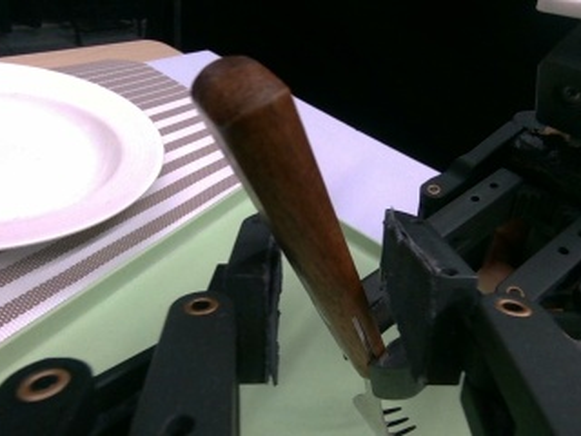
Input: Work out how far the spot at (551,331) is from the camera's viewpoint. [centimetres] Just the number.
Output: 6.2
Input: Which is at less depth: the spot at (445,373) or the spot at (222,215)?
Output: spot at (445,373)
Input: whether the spot at (447,186) is farther from the viewer than the spot at (287,106)
Output: Yes
Input: i need the depth for the spot at (68,282)
[centimetres] Just the number.
Output: 23.3
Input: What is the depth value of the spot at (39,153)? [centimetres] Just the number.
Output: 29.9
